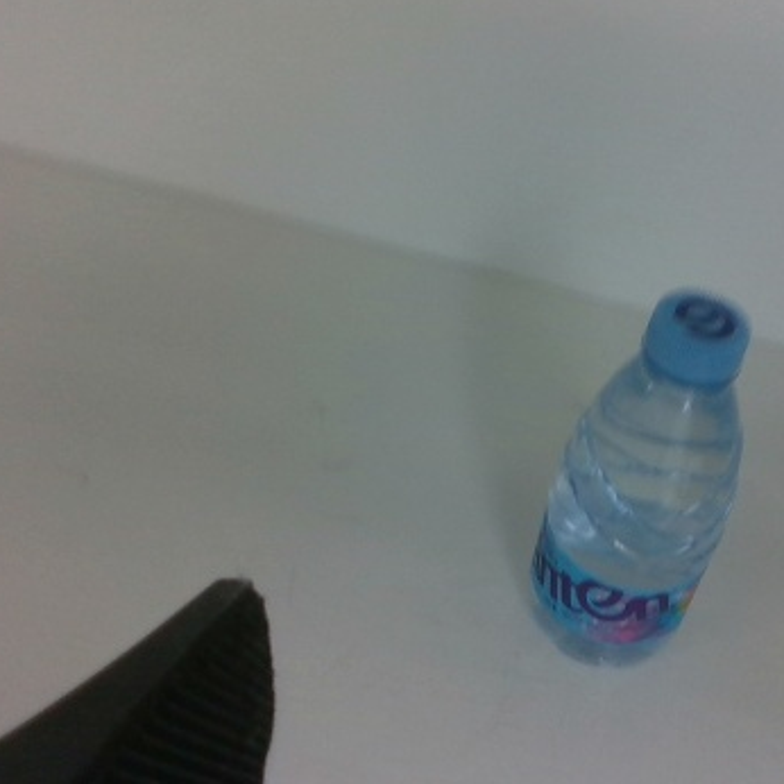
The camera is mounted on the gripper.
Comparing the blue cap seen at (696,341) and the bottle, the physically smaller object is the blue cap.
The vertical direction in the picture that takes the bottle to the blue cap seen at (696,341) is up.
